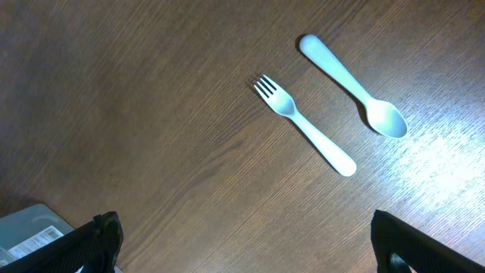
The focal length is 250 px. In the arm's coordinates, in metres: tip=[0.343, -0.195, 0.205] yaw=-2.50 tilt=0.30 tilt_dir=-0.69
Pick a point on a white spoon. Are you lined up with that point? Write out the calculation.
White spoon: pixel (386, 120)
Where the gripper would land: (254, 140)
Error right in the picture ~ 0.154 m
Error up in the picture ~ 0.026 m
Picture right, in the arm's axes = (cos(yaw), sin(yaw)) = (cos(-2.50), sin(-2.50)) = (-0.801, -0.598)
Picture up, in the arm's axes = (-sin(yaw), cos(yaw)) = (0.598, -0.801)
Move = error right * picture right + error up * picture up = 0.154 * (-0.801, -0.598) + 0.026 * (0.598, -0.801) = (-0.108, -0.113) m
Target = tip + move = (0.343, -0.195) + (-0.108, -0.113) = (0.235, -0.308) m
Distance to move = sqrt((-0.108)**2 + (-0.113)**2) = 0.156 m
Lined up (within 0.02 m)? 0.156 >= 0.02, so no
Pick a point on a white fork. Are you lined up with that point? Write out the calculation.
White fork: pixel (278, 99)
Where the gripper would land: (254, 140)
Error right in the picture ~ 0.029 m
Error up in the picture ~ 0.050 m
Picture right, in the arm's axes = (cos(yaw), sin(yaw)) = (cos(-2.50), sin(-2.50)) = (-0.801, -0.598)
Picture up, in the arm's axes = (-sin(yaw), cos(yaw)) = (0.598, -0.801)
Move = error right * picture right + error up * picture up = 0.029 * (-0.801, -0.598) + 0.050 * (0.598, -0.801) = (0.007, -0.057) m
Target = tip + move = (0.343, -0.195) + (0.007, -0.057) = (0.350, -0.252) m
Distance to move = sqrt(0.007**2 + (-0.057)**2) = 0.057 m
Lined up (within 0.02 m)? 0.057 >= 0.02, so no
